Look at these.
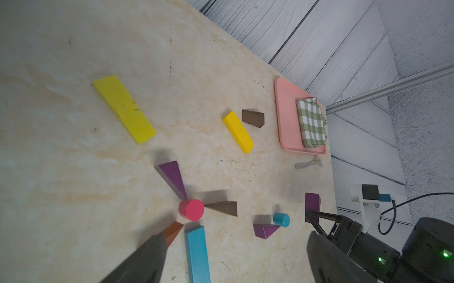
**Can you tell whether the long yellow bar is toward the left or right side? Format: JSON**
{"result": "left"}

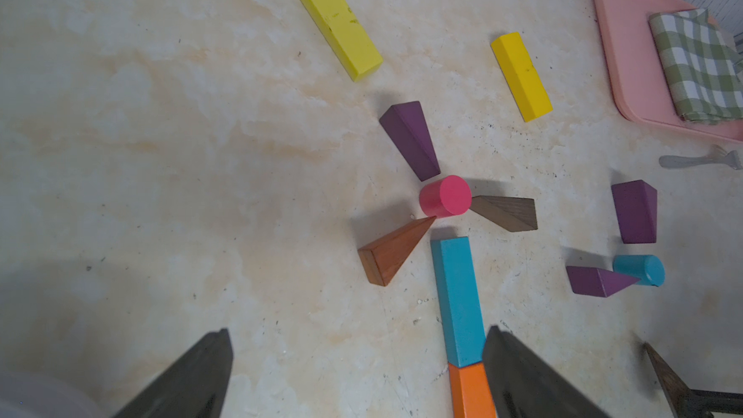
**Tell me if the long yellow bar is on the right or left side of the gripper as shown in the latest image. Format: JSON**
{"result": "right"}

